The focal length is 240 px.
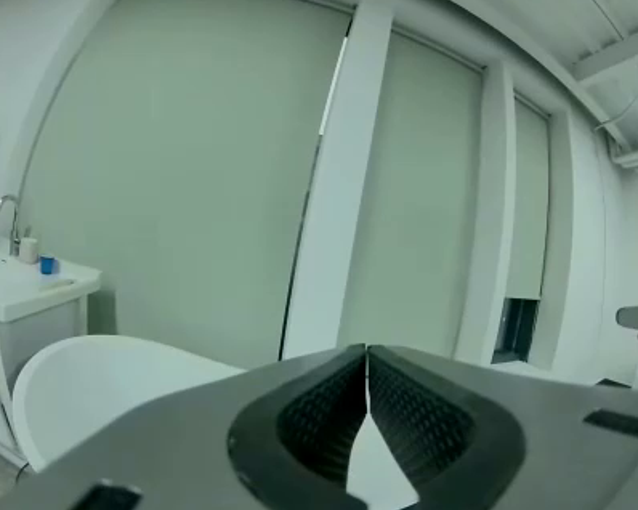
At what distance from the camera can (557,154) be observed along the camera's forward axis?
1.355 metres

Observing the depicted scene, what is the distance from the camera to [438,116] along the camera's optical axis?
1208 millimetres

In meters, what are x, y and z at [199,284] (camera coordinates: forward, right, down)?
(1.090, -0.545, 0.142)

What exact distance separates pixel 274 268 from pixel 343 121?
29.43 inches

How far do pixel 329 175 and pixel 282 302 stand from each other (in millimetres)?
620

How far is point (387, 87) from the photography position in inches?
45.17

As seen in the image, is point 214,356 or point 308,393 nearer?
point 308,393

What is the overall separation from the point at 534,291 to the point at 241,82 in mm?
2490

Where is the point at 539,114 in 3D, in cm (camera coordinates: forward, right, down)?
(137.7, 194.3, -122.8)

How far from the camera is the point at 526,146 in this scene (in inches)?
54.08

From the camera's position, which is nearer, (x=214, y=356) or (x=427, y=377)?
(x=427, y=377)

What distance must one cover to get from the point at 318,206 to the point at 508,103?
146.4 cm

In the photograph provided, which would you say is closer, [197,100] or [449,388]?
[449,388]

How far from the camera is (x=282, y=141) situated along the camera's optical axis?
1.094 metres

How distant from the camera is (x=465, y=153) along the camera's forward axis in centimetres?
125.5

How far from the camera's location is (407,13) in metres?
0.982

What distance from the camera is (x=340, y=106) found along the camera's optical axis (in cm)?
97.3
